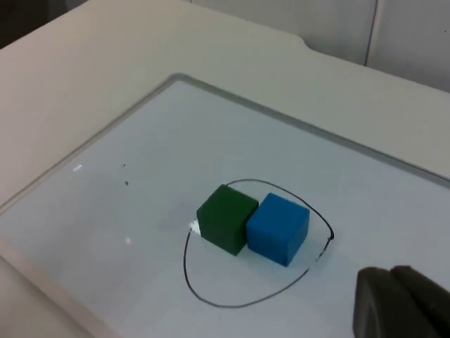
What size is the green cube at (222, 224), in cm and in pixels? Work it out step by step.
Real span ≈ 6.4 cm
Edges: (213, 243), (238, 191)
Span in pixels = √((238 - 213)² + (243 - 191)²) = 58 px
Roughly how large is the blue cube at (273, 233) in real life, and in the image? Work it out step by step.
Real span ≈ 6.6 cm
Edges: (263, 255), (290, 201)
Span in pixels = √((290 - 263)² + (255 - 201)²) = 60 px
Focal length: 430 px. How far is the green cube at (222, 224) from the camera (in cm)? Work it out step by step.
Distance from the camera = focal length · real span / span in pixels = 430 · 6.4 / 58 = 47.4 cm
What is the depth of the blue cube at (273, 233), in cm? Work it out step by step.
Distance from the camera = focal length · real span / span in pixels = 430 · 6.6 / 60 = 47.3 cm
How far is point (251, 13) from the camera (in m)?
0.822
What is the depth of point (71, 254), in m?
0.498
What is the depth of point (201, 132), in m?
0.626
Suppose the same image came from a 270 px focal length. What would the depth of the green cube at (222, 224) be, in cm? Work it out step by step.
Distance from the camera = focal length · real span / span in pixels = 270 · 6.4 / 58 = 29.8 cm
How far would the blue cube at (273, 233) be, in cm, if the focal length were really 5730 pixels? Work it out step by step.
Distance from the camera = focal length · real span / span in pixels = 5730 · 6.6 / 60 = 630.3 cm
